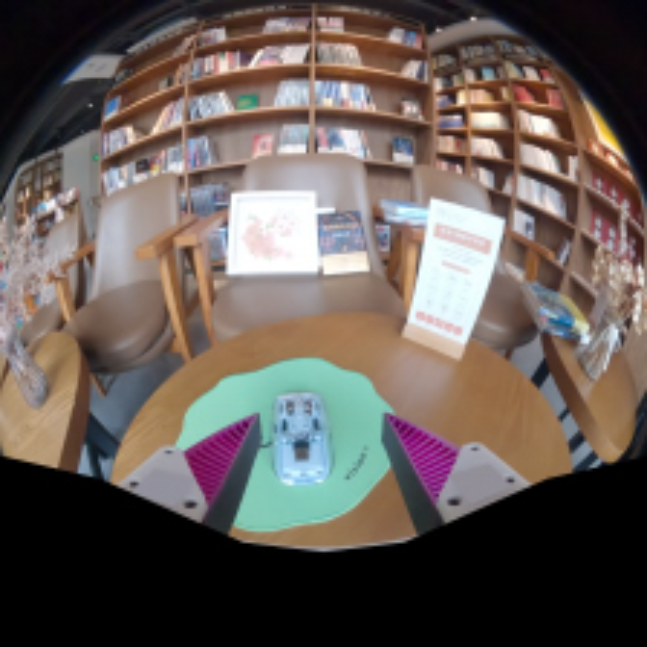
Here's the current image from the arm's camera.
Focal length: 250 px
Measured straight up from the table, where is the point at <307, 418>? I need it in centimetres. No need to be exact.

2

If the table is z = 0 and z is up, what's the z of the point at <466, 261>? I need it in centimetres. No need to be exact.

15

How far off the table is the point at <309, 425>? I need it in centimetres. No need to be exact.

2

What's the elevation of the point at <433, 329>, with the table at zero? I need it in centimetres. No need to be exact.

2

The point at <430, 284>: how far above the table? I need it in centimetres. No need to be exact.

10

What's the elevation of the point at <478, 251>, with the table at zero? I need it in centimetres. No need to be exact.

17

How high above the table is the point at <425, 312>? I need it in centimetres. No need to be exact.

5

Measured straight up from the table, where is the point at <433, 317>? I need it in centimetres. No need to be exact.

4

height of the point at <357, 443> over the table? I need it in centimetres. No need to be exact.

0

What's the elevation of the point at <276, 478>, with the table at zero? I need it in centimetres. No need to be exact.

0

